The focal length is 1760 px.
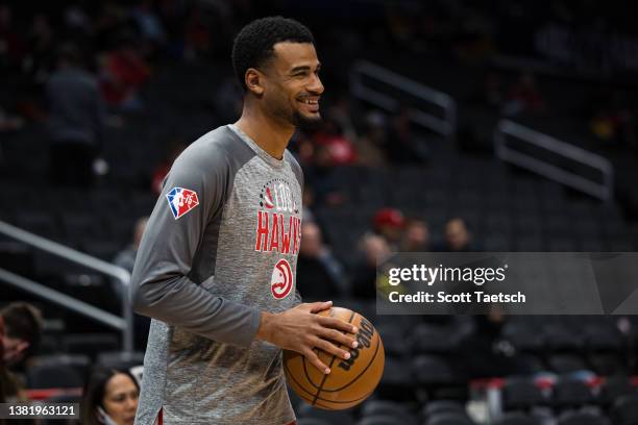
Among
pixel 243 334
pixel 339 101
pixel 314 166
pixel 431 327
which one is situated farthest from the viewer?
pixel 339 101

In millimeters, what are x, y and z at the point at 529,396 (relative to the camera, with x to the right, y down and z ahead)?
(1433, 1255, 11978)

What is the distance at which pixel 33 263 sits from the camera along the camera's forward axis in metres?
13.2

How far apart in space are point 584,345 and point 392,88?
10592 mm

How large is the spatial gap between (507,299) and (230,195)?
1332 mm

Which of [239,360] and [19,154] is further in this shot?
[19,154]

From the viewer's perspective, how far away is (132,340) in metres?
11.9

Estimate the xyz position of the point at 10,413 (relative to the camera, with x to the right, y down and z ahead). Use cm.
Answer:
(-106, 69, 605)

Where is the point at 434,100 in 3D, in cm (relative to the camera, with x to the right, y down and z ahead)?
(160, -156, 2446)

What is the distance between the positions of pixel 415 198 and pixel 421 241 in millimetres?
4684

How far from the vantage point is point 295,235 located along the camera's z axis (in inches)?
171

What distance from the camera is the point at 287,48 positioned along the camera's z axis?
4.21 meters

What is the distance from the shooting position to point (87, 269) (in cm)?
1367

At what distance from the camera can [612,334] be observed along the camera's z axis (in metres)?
15.4

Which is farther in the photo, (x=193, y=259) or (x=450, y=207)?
(x=450, y=207)

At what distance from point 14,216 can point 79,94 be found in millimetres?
1366

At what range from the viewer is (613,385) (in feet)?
40.7

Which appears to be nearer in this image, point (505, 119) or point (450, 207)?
point (450, 207)

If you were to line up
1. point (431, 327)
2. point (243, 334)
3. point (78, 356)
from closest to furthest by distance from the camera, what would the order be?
point (243, 334)
point (78, 356)
point (431, 327)

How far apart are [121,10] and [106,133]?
4.37 m

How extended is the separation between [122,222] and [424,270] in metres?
10.00

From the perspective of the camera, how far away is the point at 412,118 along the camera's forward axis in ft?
80.6

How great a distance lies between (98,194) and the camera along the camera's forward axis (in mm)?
15301
